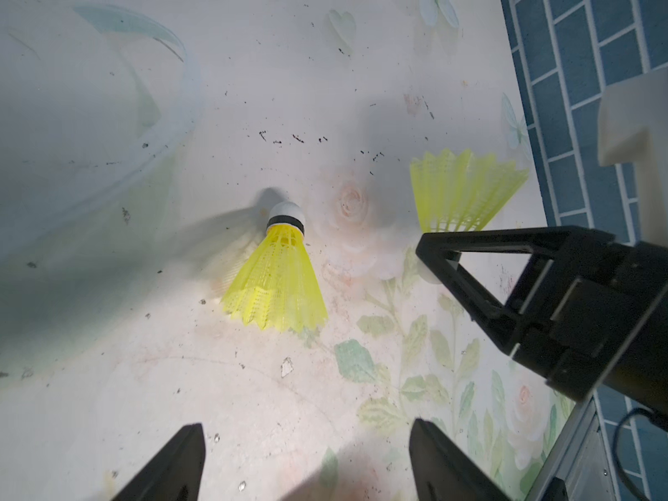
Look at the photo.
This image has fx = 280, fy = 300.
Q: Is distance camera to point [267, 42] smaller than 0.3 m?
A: yes
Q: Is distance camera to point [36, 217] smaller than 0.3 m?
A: yes
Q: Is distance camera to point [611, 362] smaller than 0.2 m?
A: yes
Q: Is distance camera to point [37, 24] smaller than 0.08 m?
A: no
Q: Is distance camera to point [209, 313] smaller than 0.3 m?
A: yes
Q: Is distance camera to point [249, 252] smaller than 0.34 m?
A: yes
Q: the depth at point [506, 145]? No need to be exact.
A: roughly 0.46 m
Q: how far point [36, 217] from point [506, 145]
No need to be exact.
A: roughly 0.54 m
